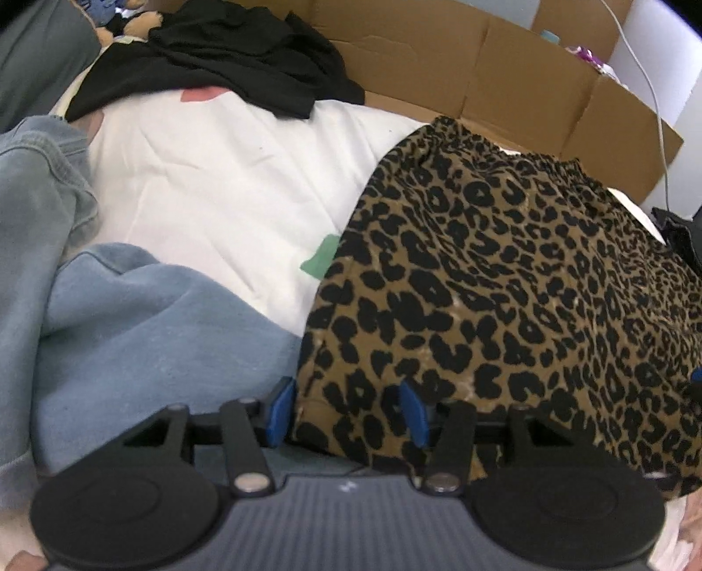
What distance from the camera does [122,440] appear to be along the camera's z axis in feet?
0.222

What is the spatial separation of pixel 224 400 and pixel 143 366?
0.138 feet

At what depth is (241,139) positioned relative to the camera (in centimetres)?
25.5

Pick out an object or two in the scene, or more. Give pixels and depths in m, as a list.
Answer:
- white bedsheet (211, 185): 0.233 m
- light blue sweatshirt (145, 334): 0.133 m

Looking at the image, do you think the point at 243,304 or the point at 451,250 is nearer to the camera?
the point at 243,304

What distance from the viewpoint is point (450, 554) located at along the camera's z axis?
0.132ft

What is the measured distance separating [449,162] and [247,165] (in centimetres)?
18.7

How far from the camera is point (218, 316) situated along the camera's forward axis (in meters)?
0.148

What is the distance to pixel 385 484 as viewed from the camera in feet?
0.197

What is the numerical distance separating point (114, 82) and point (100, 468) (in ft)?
1.351

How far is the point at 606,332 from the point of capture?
21.6cm

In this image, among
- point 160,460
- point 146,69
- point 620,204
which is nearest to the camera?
point 160,460

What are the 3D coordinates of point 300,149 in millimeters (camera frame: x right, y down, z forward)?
(-47, -155, 283)

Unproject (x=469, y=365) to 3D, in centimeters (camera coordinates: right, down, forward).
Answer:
(6.5, 2.9, 17.0)

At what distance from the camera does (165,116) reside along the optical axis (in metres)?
0.242

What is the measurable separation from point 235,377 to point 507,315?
6.48 inches

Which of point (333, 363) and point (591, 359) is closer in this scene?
point (333, 363)

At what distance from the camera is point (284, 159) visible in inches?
10.23
